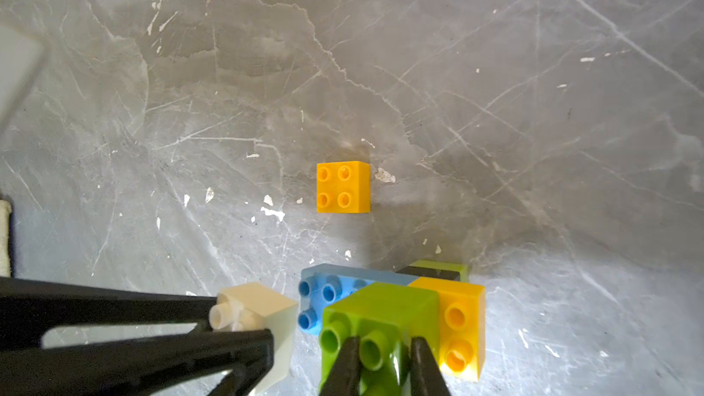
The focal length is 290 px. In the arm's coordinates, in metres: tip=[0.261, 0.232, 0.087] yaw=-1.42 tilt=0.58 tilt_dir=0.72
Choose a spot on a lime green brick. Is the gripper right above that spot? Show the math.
Lime green brick: at (386, 312)
Spot straight below the gripper: (383, 351)
Error right in the picture: about 0.002 m
Error up in the picture: about 0.013 m
Picture right, in the arm's axes = (cos(yaw), sin(yaw)) = (cos(-1.42), sin(-1.42)) = (0.150, -0.989)
Picture up, in the arm's axes = (-sin(yaw), cos(yaw)) = (0.989, 0.150)
Move = error right * picture right + error up * picture up = 0.002 * (0.150, -0.989) + 0.013 * (0.989, 0.150) = (0.013, 0.000) m
New position = tip + move = (0.261, 0.232) + (0.013, 0.000) = (0.274, 0.232) m
Distance to move = sqrt(0.013^2 + 0.000^2) = 0.013 m
Lined up (within 0.02 m)? 0.013 < 0.02, so yes
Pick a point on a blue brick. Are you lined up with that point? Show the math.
Blue brick: at (329, 282)
Spot straight below the gripper: (383, 351)
Error right in the picture: about -0.037 m
Error up in the picture: about 0.010 m
Picture right, in the arm's axes = (cos(yaw), sin(yaw)) = (cos(-1.42), sin(-1.42)) = (0.150, -0.989)
Picture up, in the arm's axes = (-sin(yaw), cos(yaw)) = (0.989, 0.150)
Move = error right * picture right + error up * picture up = -0.037 * (0.150, -0.989) + 0.010 * (0.989, 0.150) = (0.004, 0.038) m
New position = tip + move = (0.261, 0.232) + (0.004, 0.038) = (0.265, 0.270) m
Distance to move = sqrt(0.004^2 + 0.038^2) = 0.038 m
Lined up (within 0.02 m)? 0.038 >= 0.02, so no
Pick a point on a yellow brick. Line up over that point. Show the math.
Yellow brick: at (343, 178)
Spot straight below the gripper: (383, 351)
Error right in the picture: about -0.048 m
Error up in the picture: about 0.057 m
Picture right, in the arm's axes = (cos(yaw), sin(yaw)) = (cos(-1.42), sin(-1.42)) = (0.150, -0.989)
Picture up, in the arm's axes = (-sin(yaw), cos(yaw)) = (0.989, 0.150)
Move = error right * picture right + error up * picture up = -0.048 * (0.150, -0.989) + 0.057 * (0.989, 0.150) = (0.049, 0.056) m
New position = tip + move = (0.261, 0.232) + (0.049, 0.056) = (0.310, 0.288) m
Distance to move = sqrt(0.049^2 + 0.056^2) = 0.074 m
Already lined up (within 0.02 m)? 0.074 >= 0.02, so no
